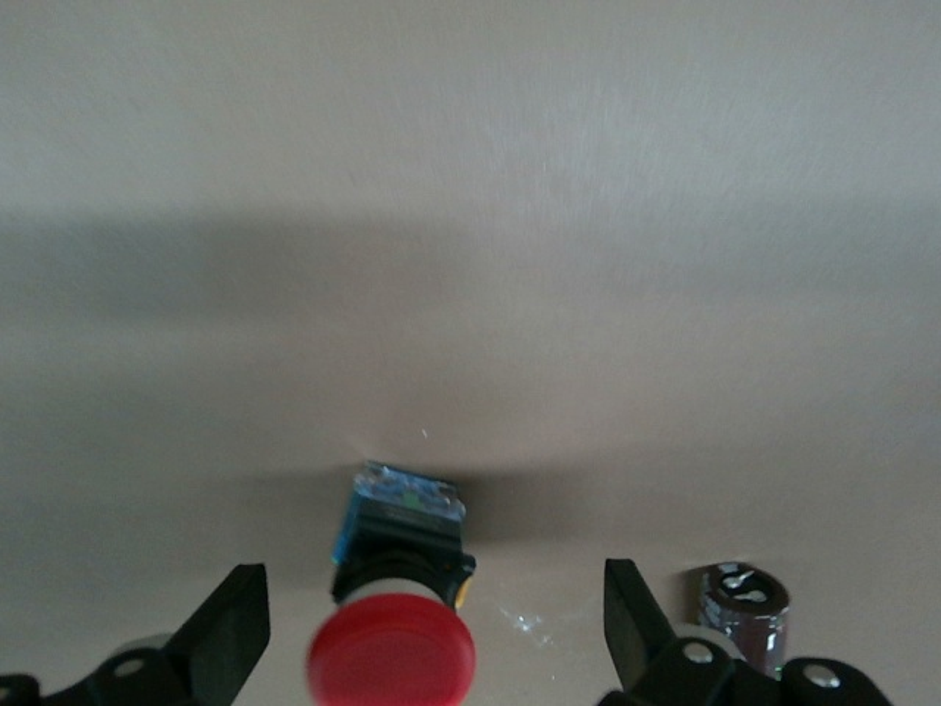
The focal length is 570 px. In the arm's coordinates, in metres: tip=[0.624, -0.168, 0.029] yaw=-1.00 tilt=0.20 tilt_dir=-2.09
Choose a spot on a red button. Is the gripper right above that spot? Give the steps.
Red button: at (393, 659)
Going straight down, the gripper lands at: (439, 574)
Gap right in the image ≈ -0.012 m
Gap up in the image ≈ 0.008 m (measured in the arm's xy plane; from this camera angle, the point appears below the landing spot)
Image right, in the arm's axes = (cos(yaw), sin(yaw)) = (cos(-1.00), sin(-1.00)) = (0.540, -0.841)
Image up, in the arm's axes = (-sin(yaw), cos(yaw)) = (0.841, 0.540)
Move = gap right × image right + gap up × image up = -0.012 × (0.540, -0.841) + 0.008 × (0.841, 0.540) = (0.000, 0.014) m
Target = tip + move = (0.624, -0.168) + (0.000, 0.014) = (0.624, -0.154) m
Distance to move = √(0.000² + 0.014²) = 0.014 m
Lined up (within 0.02 m)? 0.014 < 0.02, so yes
